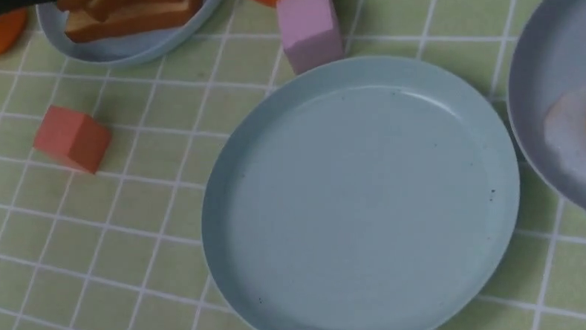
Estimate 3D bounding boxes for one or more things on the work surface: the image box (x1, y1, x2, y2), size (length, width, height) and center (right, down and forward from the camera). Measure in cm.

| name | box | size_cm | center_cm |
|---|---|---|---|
| red block | [33, 106, 111, 174] | [3.8, 3.7, 3.5] | [-16.4, -1.6, 49.8] |

